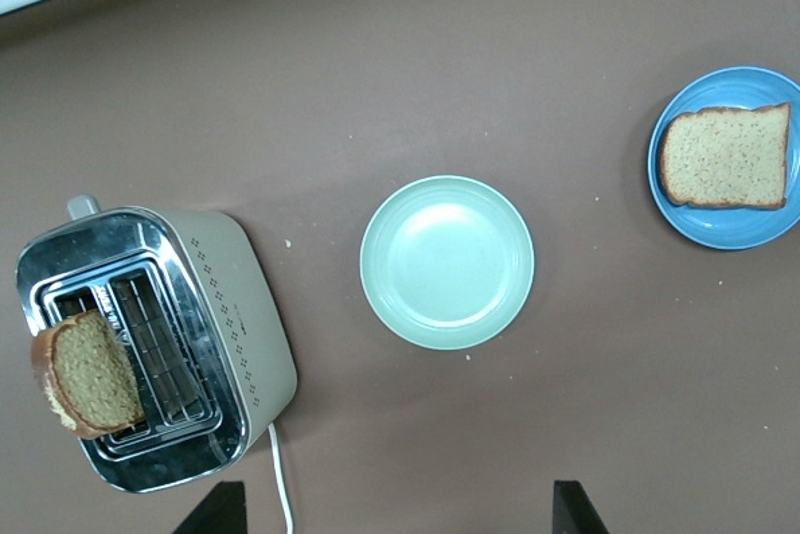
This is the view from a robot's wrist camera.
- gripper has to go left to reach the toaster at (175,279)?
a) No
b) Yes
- b) Yes
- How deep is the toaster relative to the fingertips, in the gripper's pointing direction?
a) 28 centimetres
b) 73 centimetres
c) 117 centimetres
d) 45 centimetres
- a) 28 centimetres
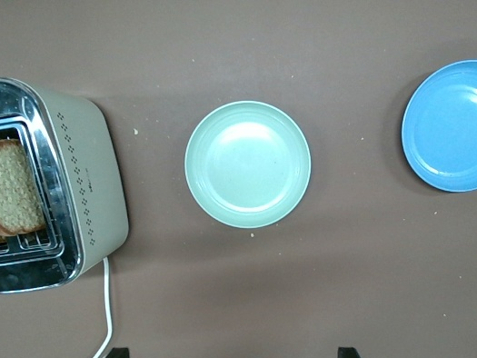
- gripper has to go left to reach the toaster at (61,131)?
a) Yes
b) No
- a) Yes
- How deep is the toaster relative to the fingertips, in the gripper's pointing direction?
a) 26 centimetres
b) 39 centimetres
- a) 26 centimetres
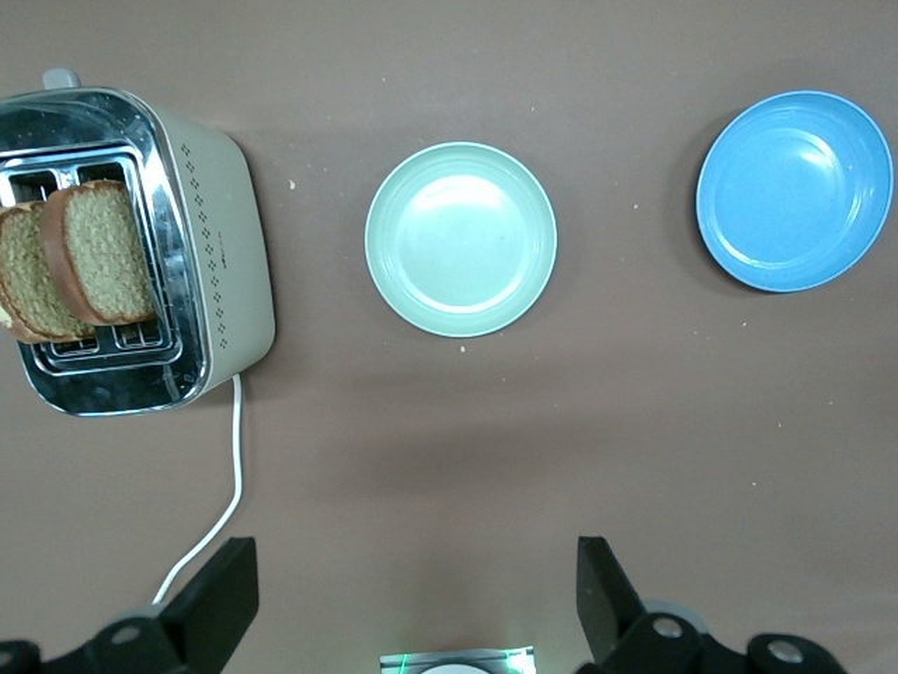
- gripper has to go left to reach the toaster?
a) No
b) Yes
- b) Yes
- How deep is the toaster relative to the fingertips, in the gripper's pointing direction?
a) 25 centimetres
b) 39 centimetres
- a) 25 centimetres
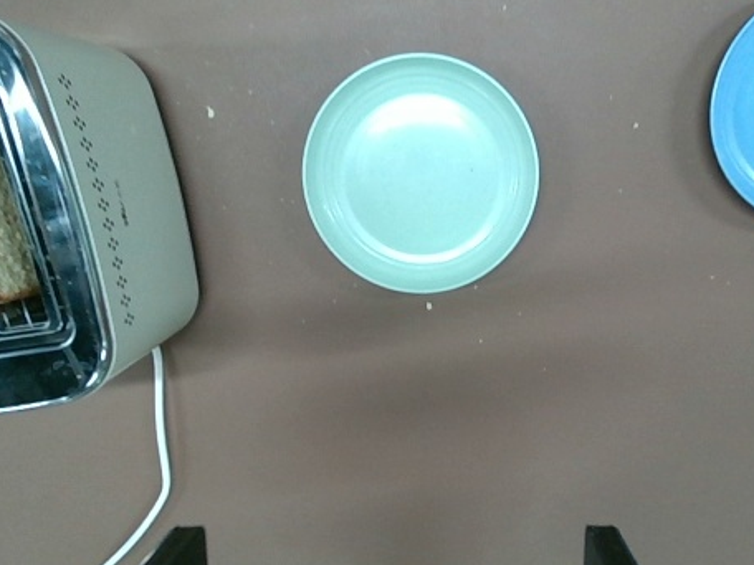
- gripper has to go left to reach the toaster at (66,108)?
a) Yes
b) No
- a) Yes
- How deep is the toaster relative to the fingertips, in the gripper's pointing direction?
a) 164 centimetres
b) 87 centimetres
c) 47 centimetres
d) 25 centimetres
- d) 25 centimetres
